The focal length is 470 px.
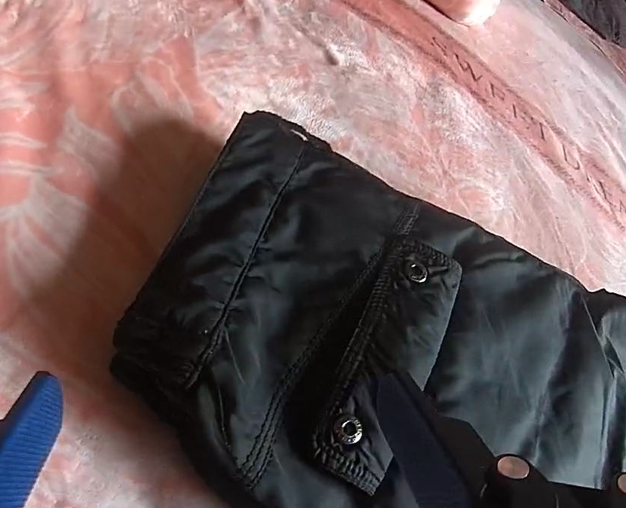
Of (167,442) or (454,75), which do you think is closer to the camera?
(167,442)

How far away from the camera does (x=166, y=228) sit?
218mm

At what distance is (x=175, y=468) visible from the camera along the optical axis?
16.4 centimetres

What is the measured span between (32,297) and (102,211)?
0.057 meters

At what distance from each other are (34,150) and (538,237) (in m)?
0.379

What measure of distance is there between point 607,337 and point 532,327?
3.72 inches

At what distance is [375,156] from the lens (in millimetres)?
317

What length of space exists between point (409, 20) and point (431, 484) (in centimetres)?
52.7

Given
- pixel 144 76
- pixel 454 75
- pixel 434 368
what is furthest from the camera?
pixel 454 75

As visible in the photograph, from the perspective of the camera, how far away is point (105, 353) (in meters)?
0.176

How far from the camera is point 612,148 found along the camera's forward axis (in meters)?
0.631

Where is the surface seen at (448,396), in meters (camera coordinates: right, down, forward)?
(0.061, 0.061, 0.190)

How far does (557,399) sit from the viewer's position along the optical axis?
22.2 cm

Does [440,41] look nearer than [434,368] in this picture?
No

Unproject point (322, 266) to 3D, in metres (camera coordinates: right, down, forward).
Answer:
(0.004, 0.005, 0.198)

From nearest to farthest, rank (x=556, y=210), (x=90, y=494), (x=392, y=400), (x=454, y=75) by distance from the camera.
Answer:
(x=392, y=400) < (x=90, y=494) < (x=556, y=210) < (x=454, y=75)

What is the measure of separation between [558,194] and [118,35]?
16.83 inches

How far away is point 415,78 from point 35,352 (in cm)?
38.8

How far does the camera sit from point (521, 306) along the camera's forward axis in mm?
235

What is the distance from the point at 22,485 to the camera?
7.3 centimetres

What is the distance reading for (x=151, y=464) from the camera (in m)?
0.161

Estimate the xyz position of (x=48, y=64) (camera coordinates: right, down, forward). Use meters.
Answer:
(-0.158, -0.119, 0.235)

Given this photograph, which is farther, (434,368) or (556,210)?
(556,210)
